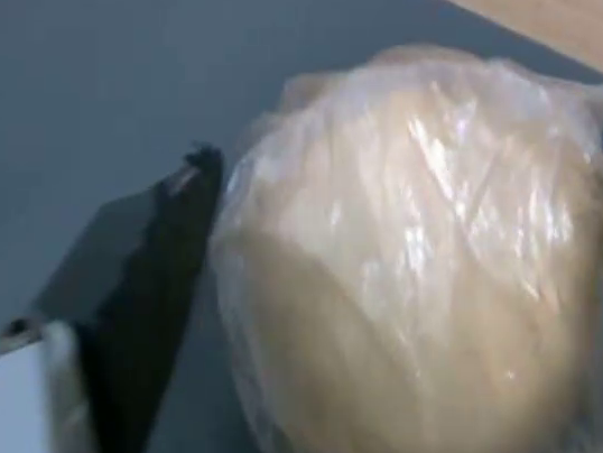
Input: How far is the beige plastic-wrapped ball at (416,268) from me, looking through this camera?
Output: About 95 millimeters from the camera.
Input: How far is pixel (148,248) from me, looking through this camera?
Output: About 103 millimeters from the camera.
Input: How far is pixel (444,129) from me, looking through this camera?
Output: About 102 millimeters from the camera.
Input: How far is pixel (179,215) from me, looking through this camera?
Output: About 115 millimeters from the camera.
